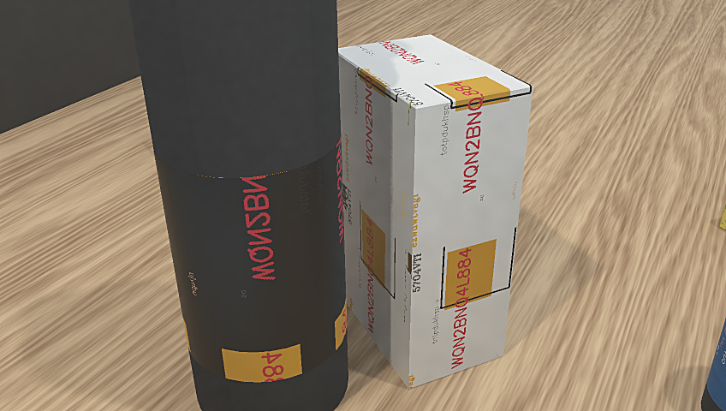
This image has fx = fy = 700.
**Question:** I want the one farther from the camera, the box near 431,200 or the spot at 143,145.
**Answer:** spot at 143,145

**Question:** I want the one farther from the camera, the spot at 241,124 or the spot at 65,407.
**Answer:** spot at 65,407

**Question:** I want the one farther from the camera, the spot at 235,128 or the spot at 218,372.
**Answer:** spot at 218,372

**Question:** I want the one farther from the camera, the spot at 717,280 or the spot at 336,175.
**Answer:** spot at 717,280

